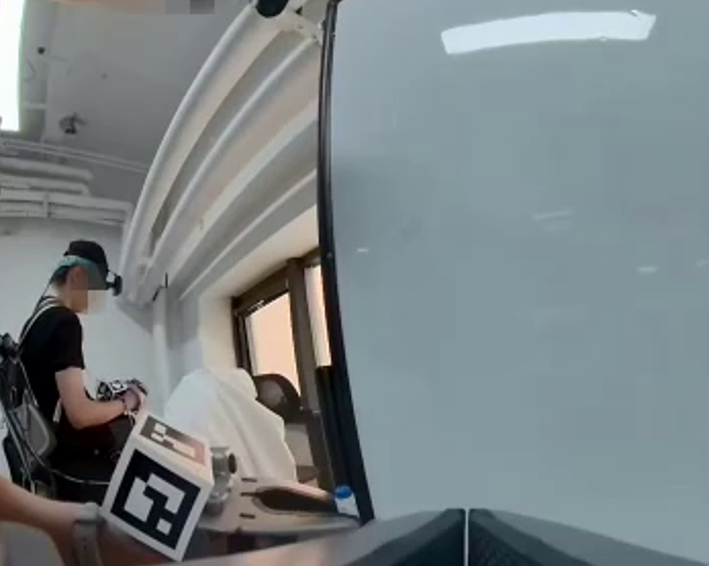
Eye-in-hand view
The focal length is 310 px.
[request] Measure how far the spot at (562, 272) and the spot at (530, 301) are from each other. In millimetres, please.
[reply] about 35 millimetres
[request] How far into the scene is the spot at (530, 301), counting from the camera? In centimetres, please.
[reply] about 21.9 centimetres
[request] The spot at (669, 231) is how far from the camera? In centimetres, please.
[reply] about 15.7 centimetres
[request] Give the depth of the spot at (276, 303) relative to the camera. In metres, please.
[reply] about 2.114 metres
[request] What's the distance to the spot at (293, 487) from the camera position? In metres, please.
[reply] about 0.261 metres
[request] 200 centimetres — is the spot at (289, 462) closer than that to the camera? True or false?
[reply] true
